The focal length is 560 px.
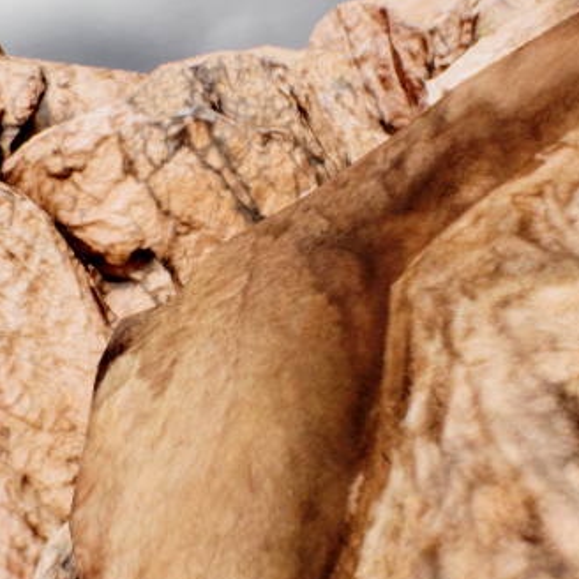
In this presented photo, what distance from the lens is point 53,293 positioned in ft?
91.8

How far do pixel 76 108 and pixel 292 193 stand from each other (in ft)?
49.5

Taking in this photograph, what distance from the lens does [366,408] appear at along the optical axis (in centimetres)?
409

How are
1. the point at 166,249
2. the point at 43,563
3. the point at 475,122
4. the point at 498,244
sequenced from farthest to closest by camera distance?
the point at 166,249
the point at 43,563
the point at 475,122
the point at 498,244

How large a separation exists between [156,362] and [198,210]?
28.6 m

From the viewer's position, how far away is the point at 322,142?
4052cm

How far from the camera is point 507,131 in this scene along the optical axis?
600 cm

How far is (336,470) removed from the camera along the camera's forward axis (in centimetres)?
376

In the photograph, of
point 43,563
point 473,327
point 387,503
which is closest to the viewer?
point 387,503

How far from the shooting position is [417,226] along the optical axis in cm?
585

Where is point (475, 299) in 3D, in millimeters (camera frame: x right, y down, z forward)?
(1464, 67, 4759)

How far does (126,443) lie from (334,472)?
177 centimetres

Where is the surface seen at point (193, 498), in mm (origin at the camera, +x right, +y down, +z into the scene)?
(-679, 1432, 3893)

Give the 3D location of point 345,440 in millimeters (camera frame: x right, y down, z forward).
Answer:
(350, 1006, 3910)

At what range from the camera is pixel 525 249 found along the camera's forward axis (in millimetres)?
5070

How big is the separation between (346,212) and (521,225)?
2.19m

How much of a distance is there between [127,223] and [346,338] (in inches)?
1111

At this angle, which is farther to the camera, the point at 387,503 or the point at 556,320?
the point at 556,320

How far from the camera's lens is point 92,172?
31.5m

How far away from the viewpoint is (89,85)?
3601 centimetres

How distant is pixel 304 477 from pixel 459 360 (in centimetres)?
138

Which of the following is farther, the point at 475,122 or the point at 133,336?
the point at 475,122
